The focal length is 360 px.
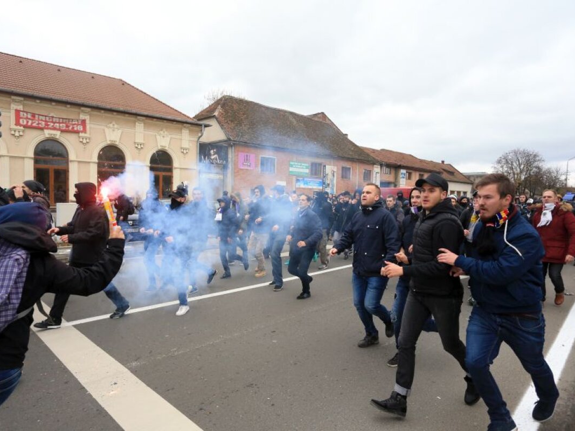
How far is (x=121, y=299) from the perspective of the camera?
15.7 ft

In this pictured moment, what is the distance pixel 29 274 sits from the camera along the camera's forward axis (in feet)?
5.54

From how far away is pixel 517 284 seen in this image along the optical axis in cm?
238

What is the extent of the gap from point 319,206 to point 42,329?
888 cm

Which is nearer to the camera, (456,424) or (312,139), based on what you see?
(456,424)

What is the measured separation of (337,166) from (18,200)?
25.6 m

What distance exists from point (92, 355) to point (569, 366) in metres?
4.93

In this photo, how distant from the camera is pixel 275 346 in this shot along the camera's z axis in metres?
4.03

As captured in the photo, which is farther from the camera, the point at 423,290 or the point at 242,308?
the point at 242,308

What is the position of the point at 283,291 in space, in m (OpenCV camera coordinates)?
(-0.08, 1.34, 6.26)

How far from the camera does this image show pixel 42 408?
276cm

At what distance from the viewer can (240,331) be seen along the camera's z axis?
4.41 metres

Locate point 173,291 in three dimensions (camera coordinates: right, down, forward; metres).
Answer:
(-1.94, 1.29, 6.02)

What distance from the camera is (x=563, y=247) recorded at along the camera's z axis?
19.3ft

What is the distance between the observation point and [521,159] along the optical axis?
49.0 m

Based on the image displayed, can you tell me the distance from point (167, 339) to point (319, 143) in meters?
26.9

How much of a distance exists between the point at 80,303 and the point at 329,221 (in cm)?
832

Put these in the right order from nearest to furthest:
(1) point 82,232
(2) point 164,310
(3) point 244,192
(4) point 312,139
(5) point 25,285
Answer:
(5) point 25,285
(1) point 82,232
(2) point 164,310
(3) point 244,192
(4) point 312,139

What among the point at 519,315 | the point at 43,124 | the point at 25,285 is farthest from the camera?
the point at 43,124

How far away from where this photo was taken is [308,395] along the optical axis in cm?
305

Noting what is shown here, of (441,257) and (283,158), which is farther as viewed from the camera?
(283,158)

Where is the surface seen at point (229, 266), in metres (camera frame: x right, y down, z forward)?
(-1.35, 1.18, 8.21)

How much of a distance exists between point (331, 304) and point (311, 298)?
1.29 ft
